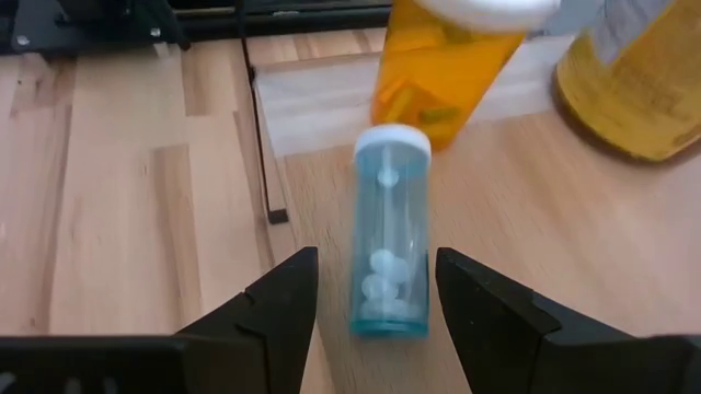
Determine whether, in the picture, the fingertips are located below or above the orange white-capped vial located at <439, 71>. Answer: below
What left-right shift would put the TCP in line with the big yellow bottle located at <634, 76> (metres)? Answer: 0.091 to the right
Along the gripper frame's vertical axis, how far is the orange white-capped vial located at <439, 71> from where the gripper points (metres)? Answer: 0.054 up
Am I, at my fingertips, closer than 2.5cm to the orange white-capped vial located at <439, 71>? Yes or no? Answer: no
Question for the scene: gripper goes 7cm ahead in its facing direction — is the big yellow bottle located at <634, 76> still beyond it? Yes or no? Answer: no
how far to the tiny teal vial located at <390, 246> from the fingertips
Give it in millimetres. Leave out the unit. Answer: 7
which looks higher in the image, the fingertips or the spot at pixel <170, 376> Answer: the fingertips
